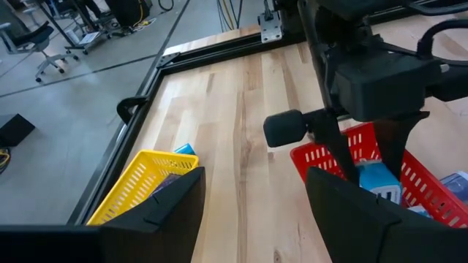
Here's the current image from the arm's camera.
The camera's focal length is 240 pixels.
(1) how far left right up down to get on the red basket near [425, 192]
(Unit: cm) Digits only. Count left and down as positive.
Solution: [-17.1, 7.5]
(2) Along the approach vector, what's the offset from the TCP to the red basket near [425, 192], in cm? Digits only.
Solution: 9.7
(3) Is moving up or moving down in the wrist cam view what aims the gripper at the blue-and-white plug block near [379, 182]?
Solution: down
(4) Is the blue-and-white plug block near [379, 182] left or right of the robot hand?
Solution: right
